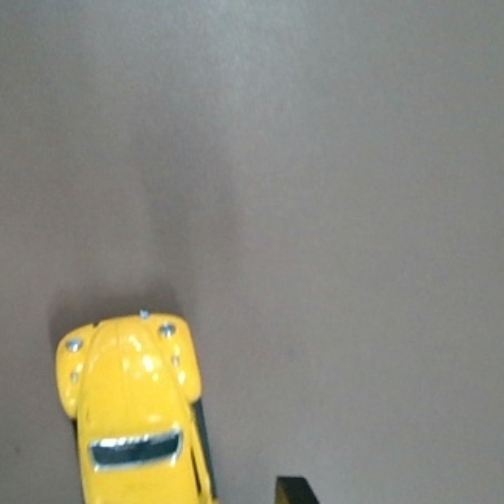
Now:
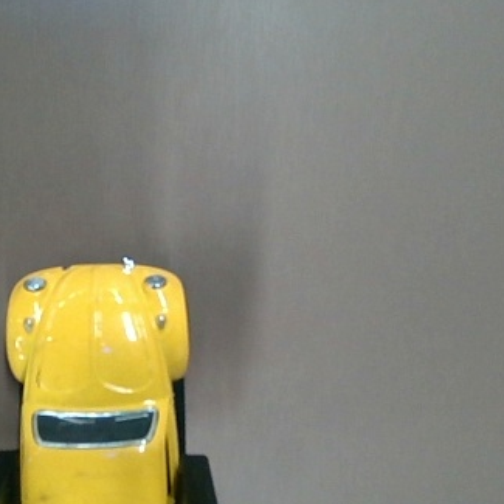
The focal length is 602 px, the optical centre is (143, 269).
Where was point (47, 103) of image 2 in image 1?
out of view
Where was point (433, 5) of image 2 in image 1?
[436, 494]
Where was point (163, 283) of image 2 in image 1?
moved
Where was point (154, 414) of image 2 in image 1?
moved
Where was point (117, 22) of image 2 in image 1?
out of view
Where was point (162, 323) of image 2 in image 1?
moved
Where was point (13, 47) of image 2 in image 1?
out of view
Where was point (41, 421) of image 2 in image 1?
moved
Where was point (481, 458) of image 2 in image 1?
out of view
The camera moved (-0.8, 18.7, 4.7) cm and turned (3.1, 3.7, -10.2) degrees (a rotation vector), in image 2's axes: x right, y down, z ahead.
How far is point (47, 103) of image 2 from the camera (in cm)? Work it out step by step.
Match in image 1: out of view, so can't triangulate
Depth by eye ≈ 16.8 cm
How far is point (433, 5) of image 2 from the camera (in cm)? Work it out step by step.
Match in image 1: (436, 494)
Lens distortion: small
With the camera's turn undone = (436, 494) rotated by (-3.1, -3.7, 10.2) degrees = (349, 570)
Parallax in y = 570 - 5 = 565 px
Pixels from centre = 570 - 269 = 301 px
Depth = (focal length * move down - pixels from centre * move ahead) / parallax = (602 * 18.7 - 301 * 4.7) / 565 = (11257.4 - 1414.7) / 565 = 9842.7 / 565 = 17.4 cm
